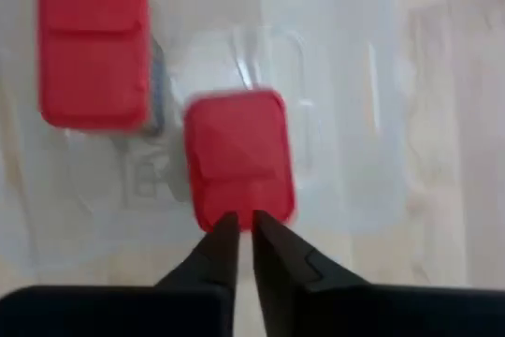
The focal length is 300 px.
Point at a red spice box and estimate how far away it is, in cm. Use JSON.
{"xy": [239, 155], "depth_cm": 13.4}
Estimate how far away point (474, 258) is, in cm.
24.2
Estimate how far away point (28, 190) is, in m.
0.215
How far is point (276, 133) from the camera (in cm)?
13.4
